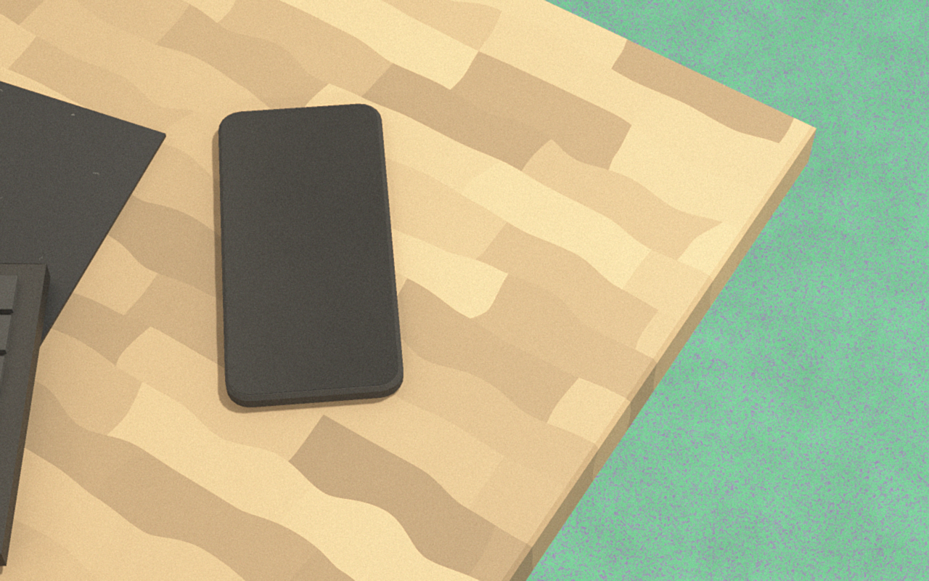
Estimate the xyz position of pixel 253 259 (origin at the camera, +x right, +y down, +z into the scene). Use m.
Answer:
(-0.086, -0.013, 0.804)

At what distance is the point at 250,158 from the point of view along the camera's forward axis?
0.833m

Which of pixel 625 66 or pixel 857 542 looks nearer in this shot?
pixel 625 66

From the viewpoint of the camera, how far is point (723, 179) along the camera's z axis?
83.9cm

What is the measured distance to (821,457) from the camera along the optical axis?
1746 mm

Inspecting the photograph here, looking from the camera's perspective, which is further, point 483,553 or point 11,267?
point 11,267

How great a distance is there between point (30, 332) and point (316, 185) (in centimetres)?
13.5

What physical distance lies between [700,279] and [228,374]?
0.197 meters

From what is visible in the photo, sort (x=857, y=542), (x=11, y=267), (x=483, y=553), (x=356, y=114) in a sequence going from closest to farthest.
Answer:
(x=483, y=553) → (x=11, y=267) → (x=356, y=114) → (x=857, y=542)

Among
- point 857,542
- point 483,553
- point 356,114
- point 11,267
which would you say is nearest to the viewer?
point 483,553

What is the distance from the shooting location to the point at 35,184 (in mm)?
832

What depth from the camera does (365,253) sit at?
0.806 m

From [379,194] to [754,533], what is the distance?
3.149 ft

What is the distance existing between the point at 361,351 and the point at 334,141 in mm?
107

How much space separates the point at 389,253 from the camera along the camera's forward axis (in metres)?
0.806

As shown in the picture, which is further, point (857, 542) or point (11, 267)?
point (857, 542)

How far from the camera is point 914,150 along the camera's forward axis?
1939 mm

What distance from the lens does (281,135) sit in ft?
2.755

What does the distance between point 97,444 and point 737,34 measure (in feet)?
4.479

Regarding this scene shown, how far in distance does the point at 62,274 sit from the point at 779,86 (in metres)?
1.287

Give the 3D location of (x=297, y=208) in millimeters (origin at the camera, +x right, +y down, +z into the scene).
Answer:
(-69, -34, 818)

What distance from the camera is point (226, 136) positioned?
83.9 cm

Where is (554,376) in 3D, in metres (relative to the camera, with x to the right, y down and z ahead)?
(0.036, 0.034, 0.783)
